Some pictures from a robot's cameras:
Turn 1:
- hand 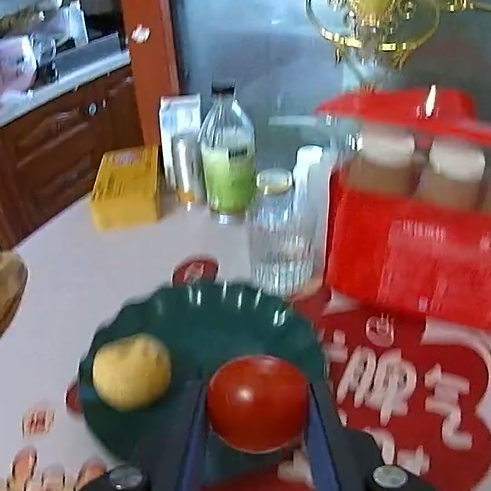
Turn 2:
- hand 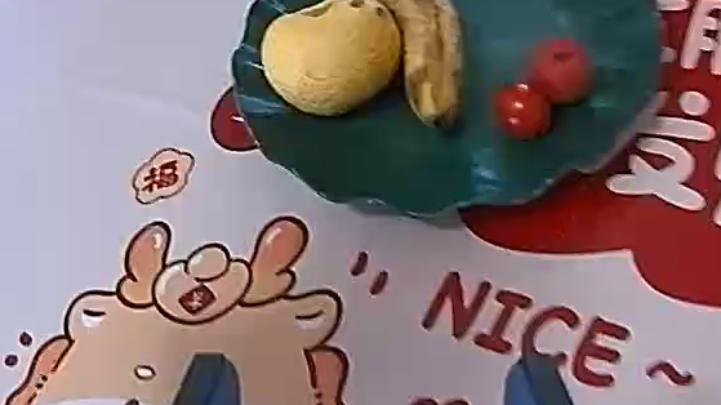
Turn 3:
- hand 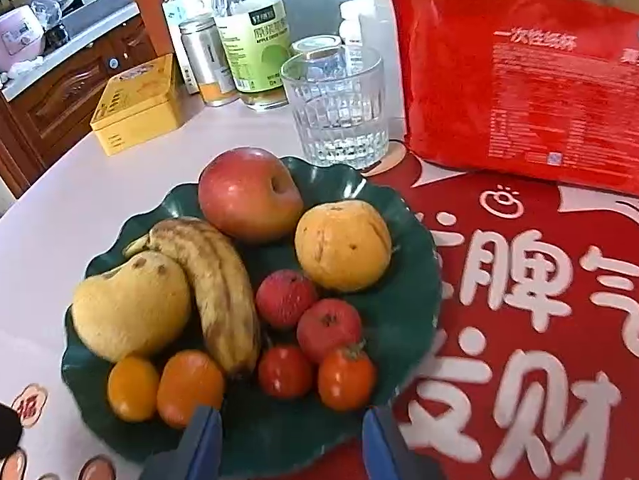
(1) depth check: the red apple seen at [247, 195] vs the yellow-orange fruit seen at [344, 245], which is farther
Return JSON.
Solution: {"result": "red apple"}
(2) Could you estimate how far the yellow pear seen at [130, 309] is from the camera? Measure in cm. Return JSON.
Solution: {"result_cm": 22.5}
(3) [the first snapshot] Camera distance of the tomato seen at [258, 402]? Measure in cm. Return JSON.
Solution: {"result_cm": 10.8}
